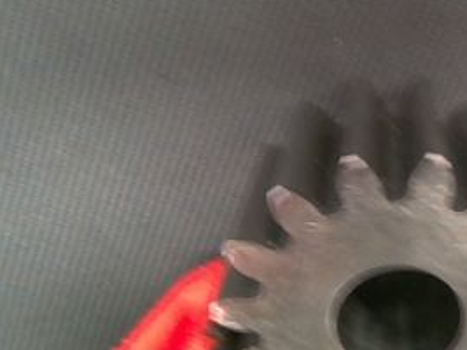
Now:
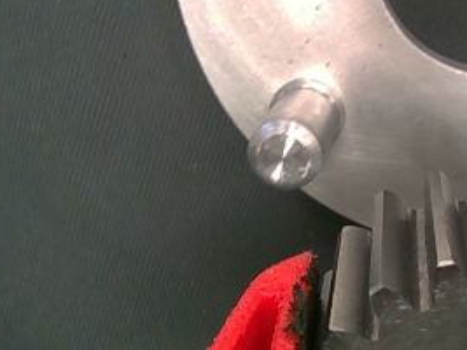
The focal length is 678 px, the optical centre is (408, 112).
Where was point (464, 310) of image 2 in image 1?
moved
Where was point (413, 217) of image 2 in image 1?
on the gripper
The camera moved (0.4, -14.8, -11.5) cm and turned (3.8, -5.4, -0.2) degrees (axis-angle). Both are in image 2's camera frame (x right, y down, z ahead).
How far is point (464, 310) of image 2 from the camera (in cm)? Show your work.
Match in image 1: it moved, so can't triangulate
Estimated depth ≈ 8.0 cm
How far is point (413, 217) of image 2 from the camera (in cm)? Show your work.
Match in image 1: it moves with the camera, so can't triangulate
Estimated depth ≈ 9.5 cm
